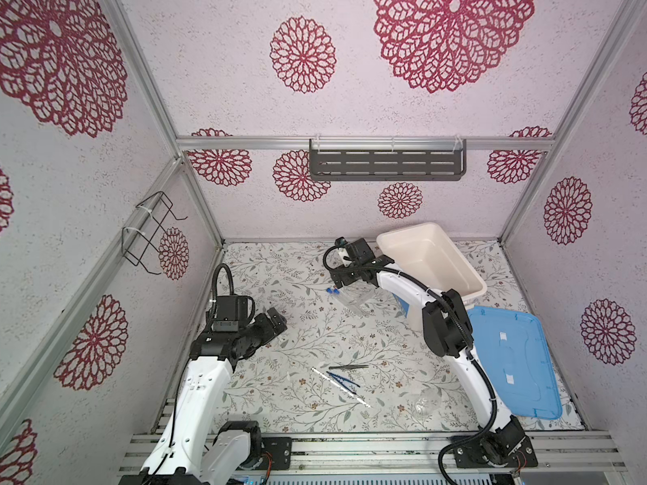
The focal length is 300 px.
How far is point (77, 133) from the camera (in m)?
0.623
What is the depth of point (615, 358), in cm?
76.7
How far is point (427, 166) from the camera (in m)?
0.953
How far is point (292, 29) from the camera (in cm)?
74.3
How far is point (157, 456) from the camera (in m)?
0.404
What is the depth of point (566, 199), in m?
0.940
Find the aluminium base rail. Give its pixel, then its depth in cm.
(394, 454), 76.8 cm
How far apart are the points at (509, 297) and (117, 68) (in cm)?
132.0
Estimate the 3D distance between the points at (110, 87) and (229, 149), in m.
0.327
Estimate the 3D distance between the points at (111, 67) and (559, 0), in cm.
107.1
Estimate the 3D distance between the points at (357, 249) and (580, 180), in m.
0.689
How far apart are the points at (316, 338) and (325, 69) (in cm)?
77.6
